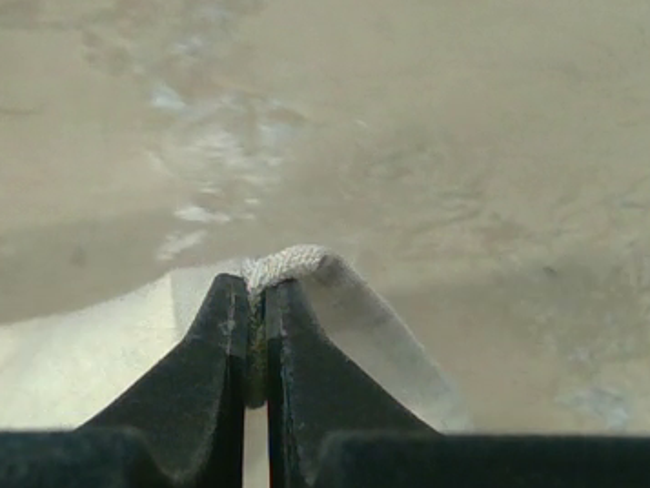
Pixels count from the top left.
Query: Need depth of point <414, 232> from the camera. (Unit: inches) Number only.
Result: 16.2
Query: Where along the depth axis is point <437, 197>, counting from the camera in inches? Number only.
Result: 16.1
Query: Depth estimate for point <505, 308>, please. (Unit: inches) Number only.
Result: 15.5
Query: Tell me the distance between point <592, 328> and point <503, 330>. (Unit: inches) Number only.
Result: 1.6
